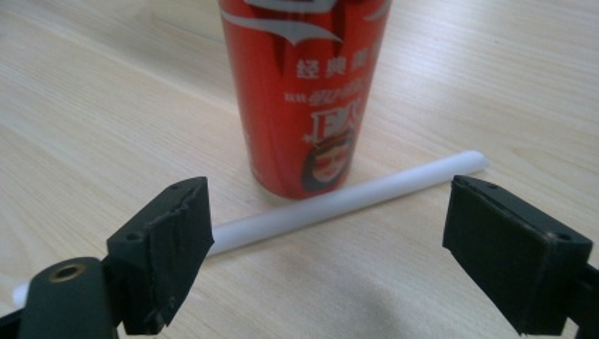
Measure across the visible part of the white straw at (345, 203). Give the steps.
Physical size ~ 1.2 cm
Edge pixels: (341, 189), (348, 212)
Size in pixels = sqrt((348 - 341)**2 + (212 - 189)**2) = 24 px
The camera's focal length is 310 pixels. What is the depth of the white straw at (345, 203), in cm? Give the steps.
Distance from the camera = focal length * physical size / size in pixels = 310 * 1.2 / 24 = 15.5 cm
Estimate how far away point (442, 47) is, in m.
0.244
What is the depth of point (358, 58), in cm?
9.6
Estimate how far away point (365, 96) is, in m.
0.120
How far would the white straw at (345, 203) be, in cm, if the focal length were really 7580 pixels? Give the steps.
Distance from the camera = focal length * physical size / size in pixels = 7580 * 1.2 / 24 = 379.0 cm
